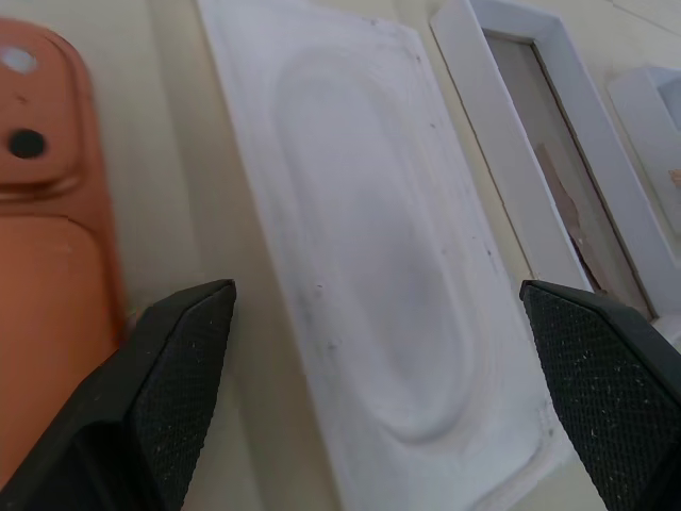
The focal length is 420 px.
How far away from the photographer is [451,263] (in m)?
0.15

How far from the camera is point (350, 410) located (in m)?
0.11

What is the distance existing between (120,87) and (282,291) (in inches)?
2.76

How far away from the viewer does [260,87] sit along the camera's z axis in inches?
5.22

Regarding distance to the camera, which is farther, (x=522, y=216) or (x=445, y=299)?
(x=522, y=216)

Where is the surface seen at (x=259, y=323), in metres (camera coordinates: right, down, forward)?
(-0.021, 0.017, 0.107)

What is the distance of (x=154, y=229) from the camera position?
4.08 inches

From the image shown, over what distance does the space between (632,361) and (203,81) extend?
12.6cm

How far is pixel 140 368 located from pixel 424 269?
101 millimetres

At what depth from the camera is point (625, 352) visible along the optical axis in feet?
0.22

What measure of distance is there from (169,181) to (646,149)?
1.064ft

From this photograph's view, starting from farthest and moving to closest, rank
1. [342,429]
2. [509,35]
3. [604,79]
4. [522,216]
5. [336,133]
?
1. [604,79]
2. [509,35]
3. [522,216]
4. [336,133]
5. [342,429]

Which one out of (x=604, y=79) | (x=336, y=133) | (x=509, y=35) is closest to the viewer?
(x=336, y=133)

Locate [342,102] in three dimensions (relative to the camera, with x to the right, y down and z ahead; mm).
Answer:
(0, -55, 148)

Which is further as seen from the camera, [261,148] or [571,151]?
[571,151]

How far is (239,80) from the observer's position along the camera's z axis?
0.426ft

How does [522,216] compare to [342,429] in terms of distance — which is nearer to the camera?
[342,429]

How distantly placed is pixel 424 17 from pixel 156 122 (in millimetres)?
148

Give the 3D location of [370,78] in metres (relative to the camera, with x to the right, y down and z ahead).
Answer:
(0.011, -0.069, 0.161)

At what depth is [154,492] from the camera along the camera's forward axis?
0.06 m

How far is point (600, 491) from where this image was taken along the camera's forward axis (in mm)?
72

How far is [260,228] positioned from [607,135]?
21.4cm

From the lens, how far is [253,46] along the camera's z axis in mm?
137
